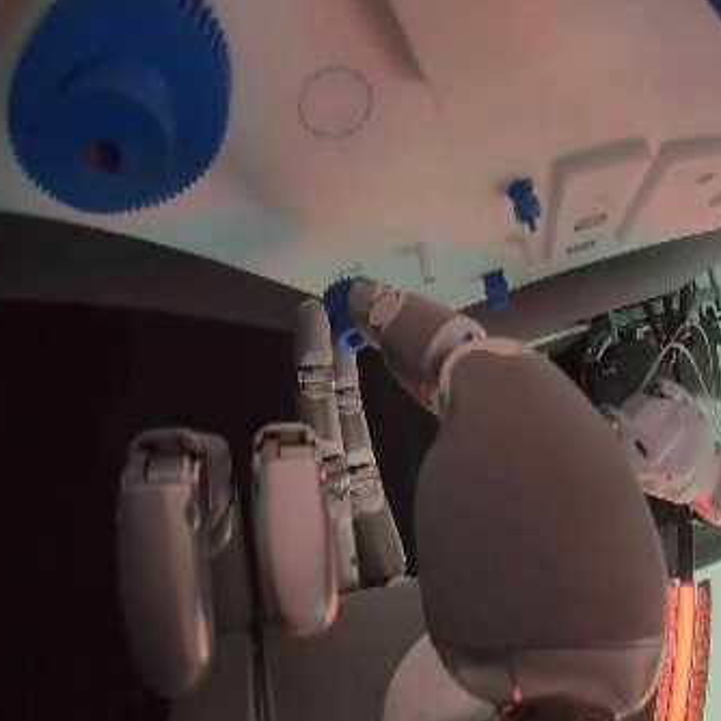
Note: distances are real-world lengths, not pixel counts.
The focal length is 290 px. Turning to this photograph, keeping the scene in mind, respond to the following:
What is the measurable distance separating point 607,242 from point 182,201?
291 mm

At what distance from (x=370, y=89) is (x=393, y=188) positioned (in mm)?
50

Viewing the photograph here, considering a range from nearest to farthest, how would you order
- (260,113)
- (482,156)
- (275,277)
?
(260,113)
(482,156)
(275,277)

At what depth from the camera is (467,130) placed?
0.340 feet

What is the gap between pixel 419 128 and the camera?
102 mm

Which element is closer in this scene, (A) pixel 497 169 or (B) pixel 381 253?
(A) pixel 497 169

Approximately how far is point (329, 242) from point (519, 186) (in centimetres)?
10.7

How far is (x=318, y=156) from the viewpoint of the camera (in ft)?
0.353

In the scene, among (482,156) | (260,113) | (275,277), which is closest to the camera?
(260,113)

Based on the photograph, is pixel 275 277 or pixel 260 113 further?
pixel 275 277

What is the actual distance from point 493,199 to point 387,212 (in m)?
0.060

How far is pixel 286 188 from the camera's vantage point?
11.9cm

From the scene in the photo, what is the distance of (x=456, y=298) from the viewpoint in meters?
0.285

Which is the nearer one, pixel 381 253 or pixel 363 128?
pixel 363 128

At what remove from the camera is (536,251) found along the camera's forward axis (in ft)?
0.677

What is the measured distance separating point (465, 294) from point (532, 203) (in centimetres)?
14.9

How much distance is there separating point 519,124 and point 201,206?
0.439 feet

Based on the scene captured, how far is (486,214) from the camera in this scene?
160 millimetres

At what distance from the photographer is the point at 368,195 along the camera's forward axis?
0.134 meters

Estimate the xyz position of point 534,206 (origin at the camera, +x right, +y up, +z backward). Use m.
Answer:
(0.090, 0.070, -0.133)

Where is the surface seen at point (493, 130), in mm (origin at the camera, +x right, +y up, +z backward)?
(52, 80, -103)

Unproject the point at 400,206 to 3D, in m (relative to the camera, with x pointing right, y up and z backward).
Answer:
(0.019, 0.065, -0.146)

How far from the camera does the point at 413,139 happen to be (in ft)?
0.350
